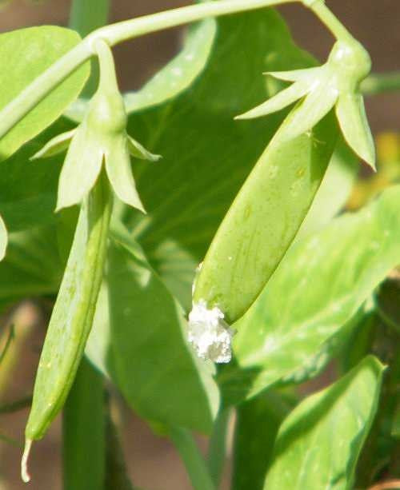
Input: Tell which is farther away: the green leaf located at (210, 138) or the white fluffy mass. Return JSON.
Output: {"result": "green leaf"}
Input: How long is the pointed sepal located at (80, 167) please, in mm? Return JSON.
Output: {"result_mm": 12}
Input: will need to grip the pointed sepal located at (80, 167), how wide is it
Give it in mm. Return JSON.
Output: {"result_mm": 5}
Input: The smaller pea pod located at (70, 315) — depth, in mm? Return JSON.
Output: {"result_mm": 251}
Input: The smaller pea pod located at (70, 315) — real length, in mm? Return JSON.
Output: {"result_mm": 49}
